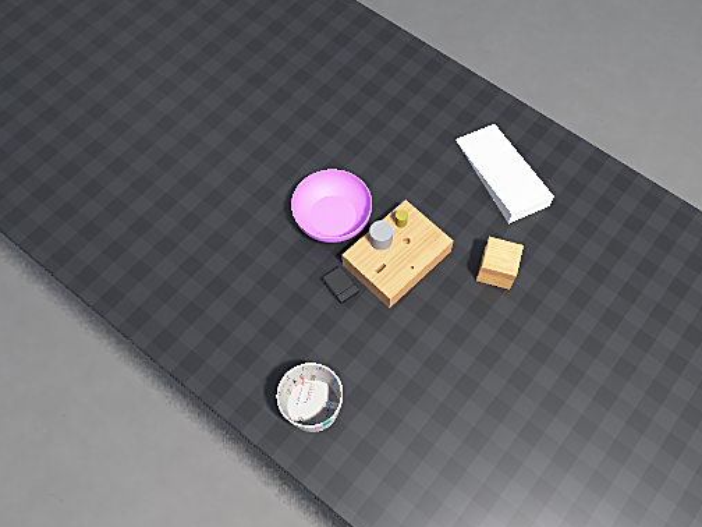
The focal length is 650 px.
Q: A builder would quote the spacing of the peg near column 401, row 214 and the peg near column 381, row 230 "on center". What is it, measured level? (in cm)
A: About 3.3 cm
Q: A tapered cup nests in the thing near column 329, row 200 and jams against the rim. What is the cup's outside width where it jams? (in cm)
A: About 9.1 cm
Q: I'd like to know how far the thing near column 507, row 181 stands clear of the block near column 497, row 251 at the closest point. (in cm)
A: About 4.7 cm
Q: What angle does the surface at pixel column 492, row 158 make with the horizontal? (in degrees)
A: About 9°
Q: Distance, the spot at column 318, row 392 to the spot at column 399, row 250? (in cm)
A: About 18.5 cm
